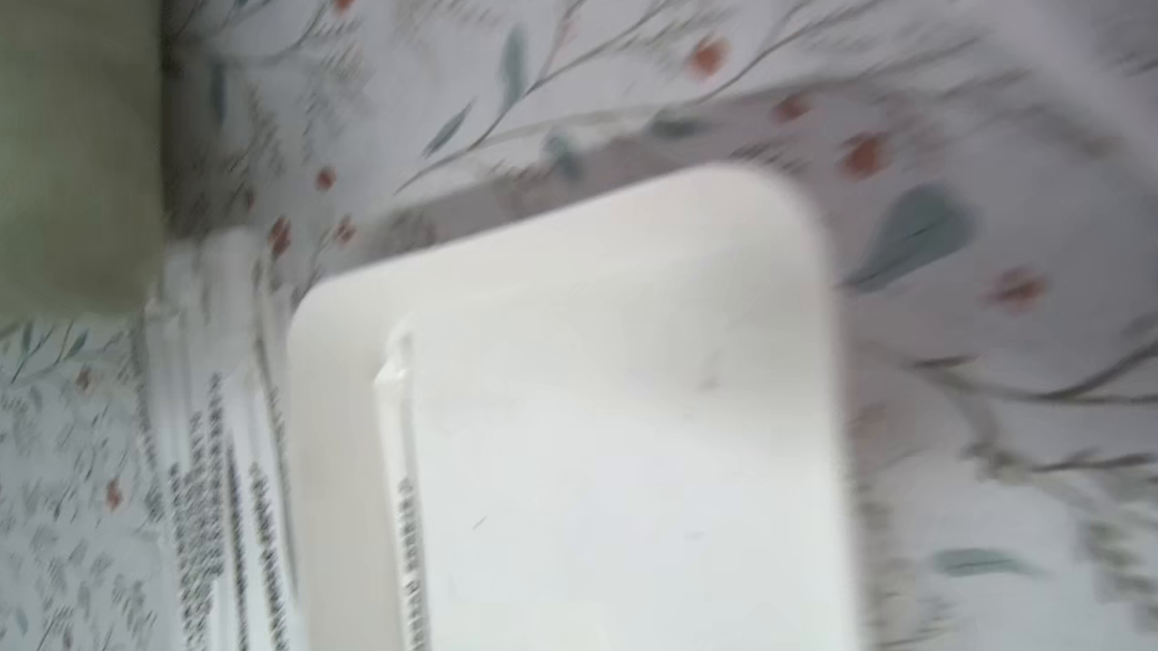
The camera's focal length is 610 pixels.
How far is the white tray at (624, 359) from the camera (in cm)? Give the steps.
Physical size ≈ 18.7 cm
Edges: (300, 592), (852, 545)
Apparent size = √((852 − 300)² + (592 − 545)²) = 554 px
Distance from the camera = focal length × physical size ÷ apparent size = 610 × 18.7 ÷ 554 = 20.6 cm
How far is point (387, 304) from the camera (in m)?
0.234
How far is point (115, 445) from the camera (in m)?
0.376
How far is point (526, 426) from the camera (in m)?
0.219
